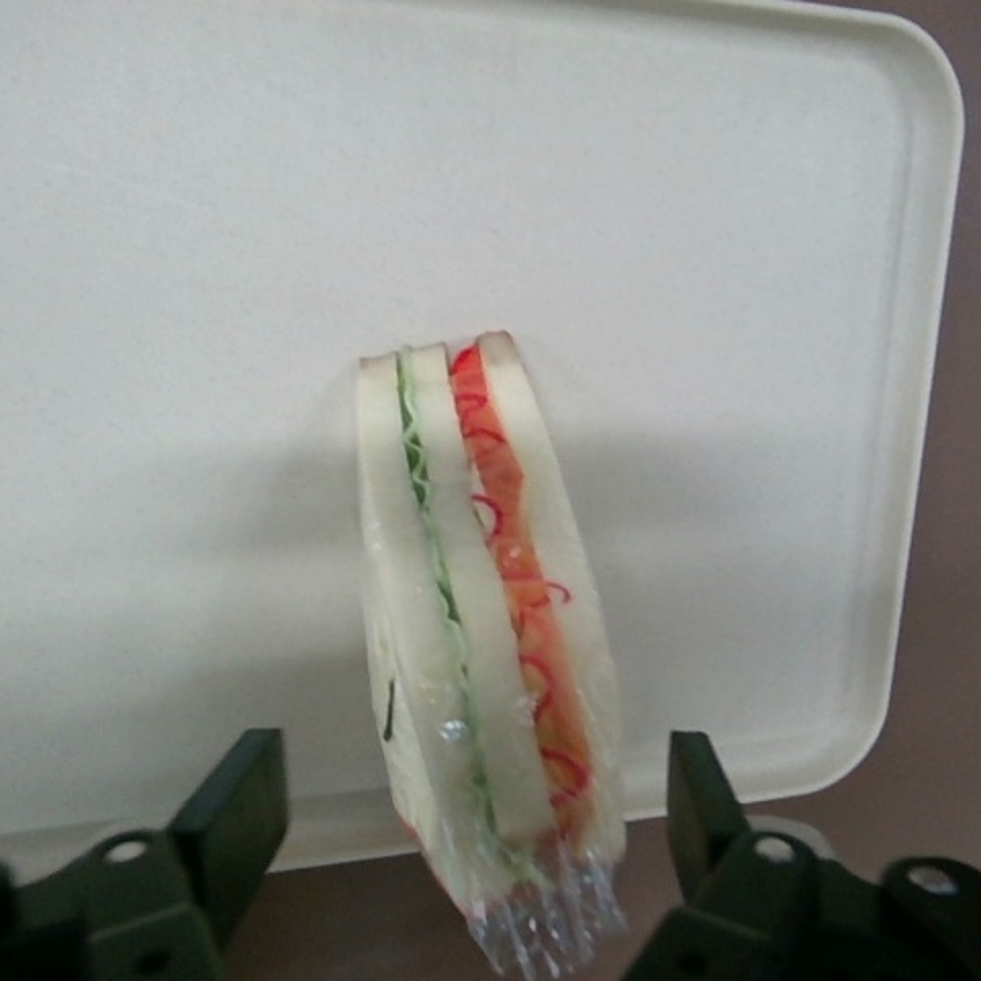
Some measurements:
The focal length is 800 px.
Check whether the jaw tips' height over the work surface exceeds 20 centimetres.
no
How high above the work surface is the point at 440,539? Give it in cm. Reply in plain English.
Measured up from the work surface, the point at 440,539 is at 5.9 centimetres.
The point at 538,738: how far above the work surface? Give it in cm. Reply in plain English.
Relative to the work surface, the height of the point at 538,738 is 9.2 centimetres.
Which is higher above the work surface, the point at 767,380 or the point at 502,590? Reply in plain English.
The one that's higher is the point at 502,590.
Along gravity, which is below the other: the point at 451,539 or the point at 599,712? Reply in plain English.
Of the point at 451,539 and the point at 599,712, the point at 451,539 is lower.
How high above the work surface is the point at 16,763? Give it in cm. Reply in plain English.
The point at 16,763 is 0.0 centimetres above the work surface.
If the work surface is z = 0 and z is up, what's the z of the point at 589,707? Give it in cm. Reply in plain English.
The point at 589,707 is 8.9 centimetres above the work surface.
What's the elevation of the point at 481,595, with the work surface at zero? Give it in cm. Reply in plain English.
The point at 481,595 is 7.1 centimetres above the work surface.
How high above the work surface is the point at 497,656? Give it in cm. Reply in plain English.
Relative to the work surface, the height of the point at 497,656 is 8.1 centimetres.
